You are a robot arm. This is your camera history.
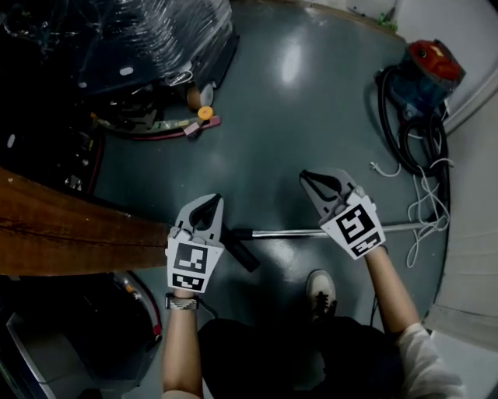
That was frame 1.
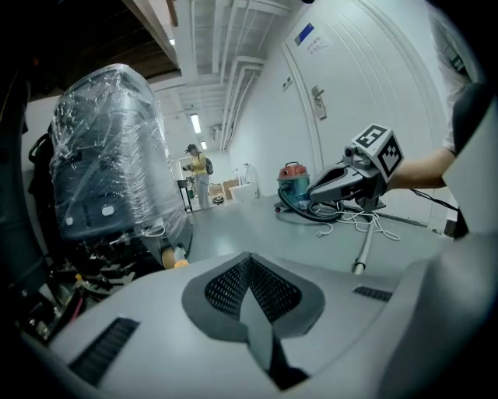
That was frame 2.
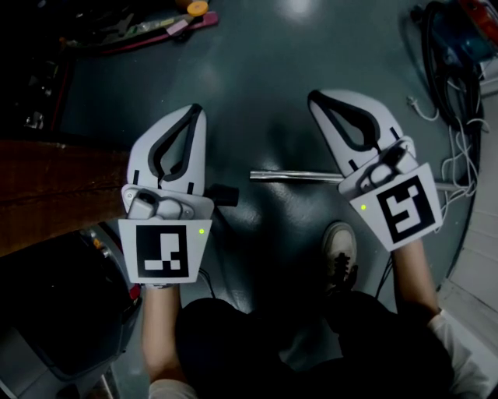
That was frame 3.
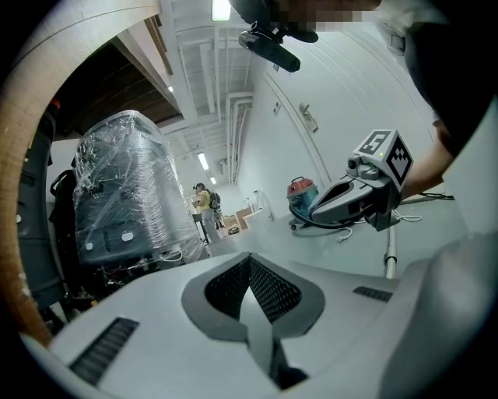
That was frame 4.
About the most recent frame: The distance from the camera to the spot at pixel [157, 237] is 39.1 centimeters.
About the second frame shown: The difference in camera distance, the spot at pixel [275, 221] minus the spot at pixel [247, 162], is -262.2 centimeters.
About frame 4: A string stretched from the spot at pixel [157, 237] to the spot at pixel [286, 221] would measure 154.9 centimeters.
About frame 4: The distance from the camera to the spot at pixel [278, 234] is 118.7 centimeters.
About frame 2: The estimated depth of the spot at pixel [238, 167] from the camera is 463.9 centimeters.
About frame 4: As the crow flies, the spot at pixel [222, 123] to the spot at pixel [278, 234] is 294.3 centimeters.
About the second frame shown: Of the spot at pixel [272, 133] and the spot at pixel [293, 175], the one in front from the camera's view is the spot at pixel [293, 175].
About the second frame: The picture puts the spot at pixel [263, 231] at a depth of 85.8 centimeters.
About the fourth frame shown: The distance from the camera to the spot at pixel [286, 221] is 162.8 centimeters.
